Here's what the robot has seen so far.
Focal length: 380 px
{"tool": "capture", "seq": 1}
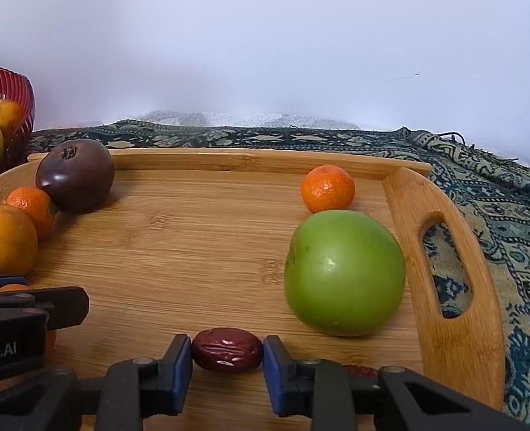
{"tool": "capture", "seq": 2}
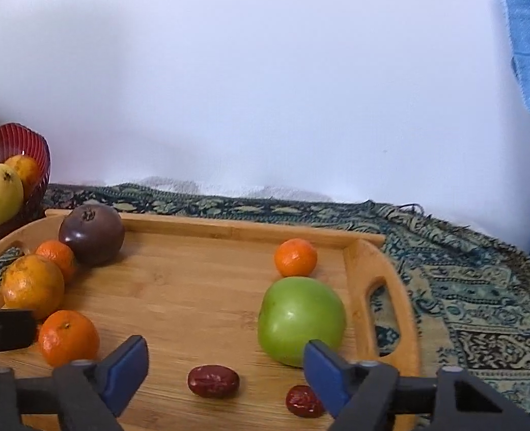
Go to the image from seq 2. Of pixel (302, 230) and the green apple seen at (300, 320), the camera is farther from pixel (302, 230).
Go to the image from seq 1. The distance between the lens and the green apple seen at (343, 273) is 15.2 cm.
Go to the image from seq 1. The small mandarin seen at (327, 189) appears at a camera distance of 25.1 cm.
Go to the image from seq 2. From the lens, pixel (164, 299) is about 29.6 cm away.
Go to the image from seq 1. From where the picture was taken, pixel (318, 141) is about 41.2 cm away.
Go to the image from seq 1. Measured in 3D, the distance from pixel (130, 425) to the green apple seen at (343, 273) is 10.9 cm.
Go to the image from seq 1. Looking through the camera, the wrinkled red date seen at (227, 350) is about 13.7 cm away.
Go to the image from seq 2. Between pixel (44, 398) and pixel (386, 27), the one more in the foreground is pixel (44, 398).
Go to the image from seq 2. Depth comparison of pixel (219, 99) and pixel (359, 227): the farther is pixel (219, 99).
